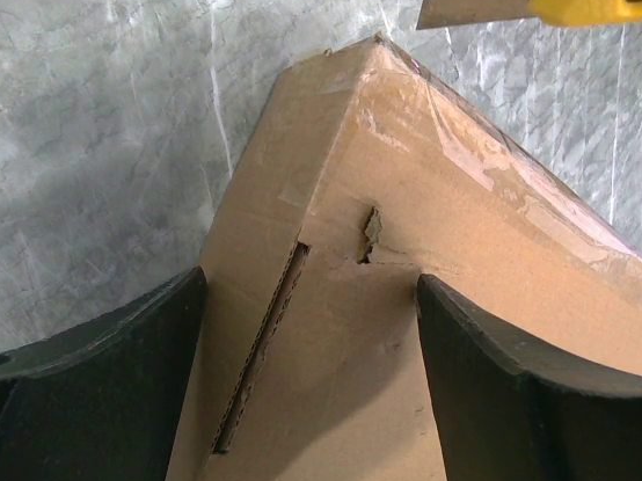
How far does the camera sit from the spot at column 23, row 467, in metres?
approximately 0.066 metres

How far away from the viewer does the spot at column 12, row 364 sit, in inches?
approximately 2.9 inches

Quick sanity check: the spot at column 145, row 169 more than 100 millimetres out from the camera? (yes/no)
yes

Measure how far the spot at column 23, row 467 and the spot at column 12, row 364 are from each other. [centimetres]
approximately 1.7 centimetres

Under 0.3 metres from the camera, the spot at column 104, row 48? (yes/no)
yes

